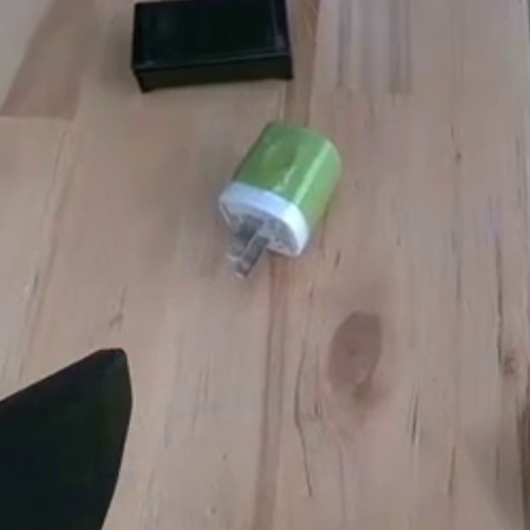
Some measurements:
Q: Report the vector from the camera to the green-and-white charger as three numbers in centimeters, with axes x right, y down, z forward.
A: (-0.9, -2.0, 22.2)
